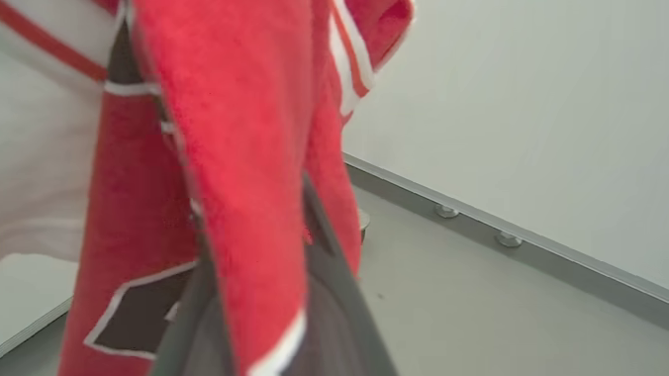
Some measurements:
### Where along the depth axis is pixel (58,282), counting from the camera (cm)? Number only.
57.1

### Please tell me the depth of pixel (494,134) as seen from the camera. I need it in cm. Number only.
65.1

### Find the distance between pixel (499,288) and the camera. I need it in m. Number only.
0.728

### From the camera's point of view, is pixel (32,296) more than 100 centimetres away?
No.

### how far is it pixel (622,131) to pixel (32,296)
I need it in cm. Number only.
69.4

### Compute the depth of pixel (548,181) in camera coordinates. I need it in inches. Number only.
25.3

